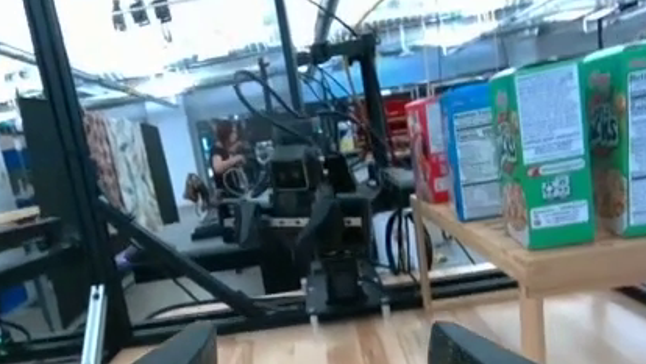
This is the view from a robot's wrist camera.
Question: In the wrist-mounted camera's picture, how far above or below the tool's aim does the blue box located at (465,103) appear? No need to be exact.
Answer: 27 mm up

Question: What's the forward offset of the blue box located at (465,103) from the fingertips along the tool axis? No need to be exact.
Answer: roughly 382 mm

Question: How far ahead, along the approach direction, is the green box located at (642,89) from the gripper fingers? No need to be exact.
Answer: roughly 232 mm

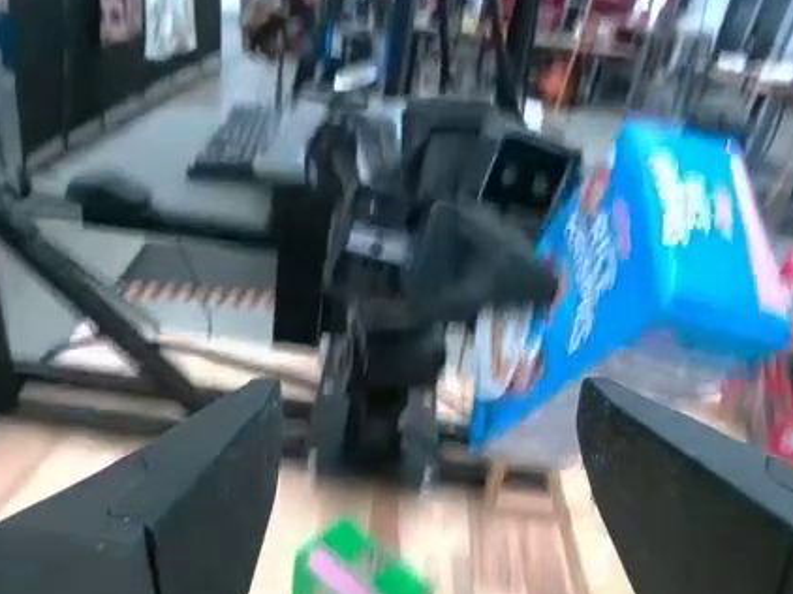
Question: In the wrist-mounted camera's picture, how far above or below the tool's aim does the pink label located at (342,581) appear? No need to be exact.
Answer: 213 mm down

Question: What's the forward offset of the pink label located at (342,581) from the fingertips along the tool axis? No need to be exact.
Answer: roughly 169 mm

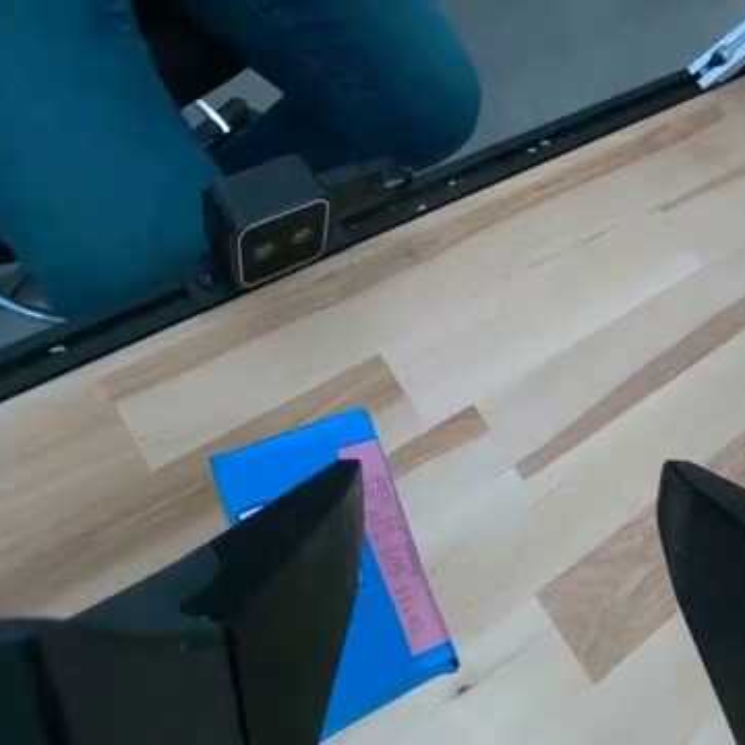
Question: In the wrist-mounted camera's picture, how far above or below the tool's aim does the pink label appear? No need to be exact.
Answer: 37 mm down

Question: What's the forward offset of the pink label from the fingertips along the tool axis? No need to be exact.
Answer: roughly 54 mm

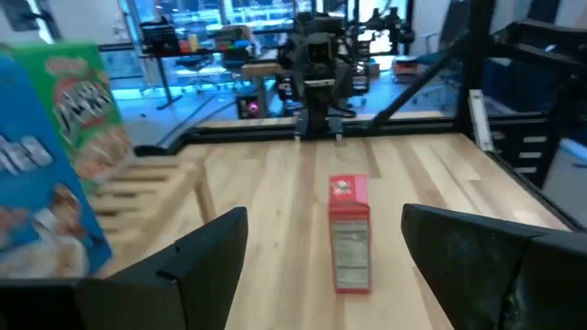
Question: In the wrist-mounted camera's picture, how far above or below the tool's aim does the green box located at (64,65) appear? No need to be exact.
Answer: 52 mm up

Question: What's the forward offset of the green box from the fingertips along the tool axis? No need to be exact.
Answer: roughly 157 mm

